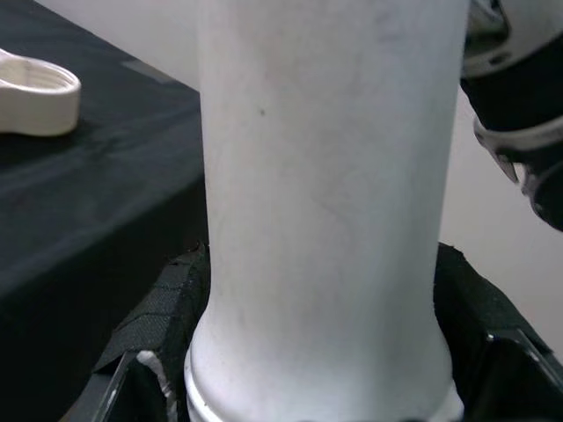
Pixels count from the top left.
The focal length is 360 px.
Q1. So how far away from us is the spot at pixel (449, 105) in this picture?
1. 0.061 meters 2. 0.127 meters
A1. 1. 0.061 meters

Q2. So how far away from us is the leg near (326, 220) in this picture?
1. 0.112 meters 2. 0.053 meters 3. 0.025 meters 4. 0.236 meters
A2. 2. 0.053 meters

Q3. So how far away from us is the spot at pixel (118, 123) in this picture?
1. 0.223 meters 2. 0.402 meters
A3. 2. 0.402 meters

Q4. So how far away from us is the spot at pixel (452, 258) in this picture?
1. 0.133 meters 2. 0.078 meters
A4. 2. 0.078 meters

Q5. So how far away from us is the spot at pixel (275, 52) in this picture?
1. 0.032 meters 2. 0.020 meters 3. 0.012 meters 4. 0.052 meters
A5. 4. 0.052 meters

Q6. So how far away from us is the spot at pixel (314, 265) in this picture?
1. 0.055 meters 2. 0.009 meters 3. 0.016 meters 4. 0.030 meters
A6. 1. 0.055 meters

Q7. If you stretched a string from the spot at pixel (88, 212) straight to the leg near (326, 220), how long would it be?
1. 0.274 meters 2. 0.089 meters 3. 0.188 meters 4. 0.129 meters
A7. 1. 0.274 meters

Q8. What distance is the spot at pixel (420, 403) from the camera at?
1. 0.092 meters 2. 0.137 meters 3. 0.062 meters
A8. 3. 0.062 meters

